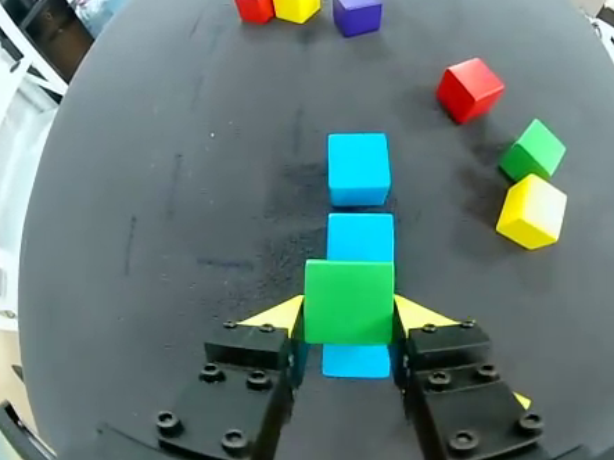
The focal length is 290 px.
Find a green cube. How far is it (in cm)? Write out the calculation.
Location: (348, 299)
Edges: (302, 301), (394, 304)
Size in pixels = √((394 - 302)² + (304 - 301)²) = 92 px
True size ≈ 3.1 cm
Depth = focal length × true size / size in pixels = 290 × 3.1 / 92 = 9.8 cm
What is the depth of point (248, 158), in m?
0.178
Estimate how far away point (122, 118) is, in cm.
19.2
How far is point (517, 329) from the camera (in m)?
0.142
